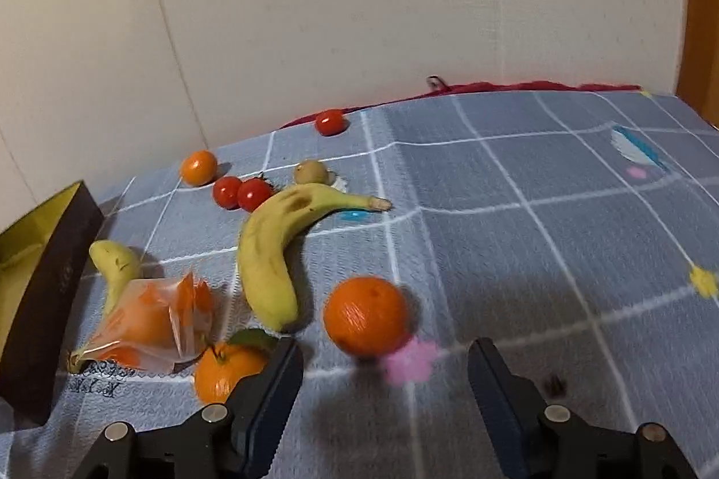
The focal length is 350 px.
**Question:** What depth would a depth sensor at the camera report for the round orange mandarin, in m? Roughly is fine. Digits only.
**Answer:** 0.15

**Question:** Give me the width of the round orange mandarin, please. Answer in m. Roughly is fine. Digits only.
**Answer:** 0.04

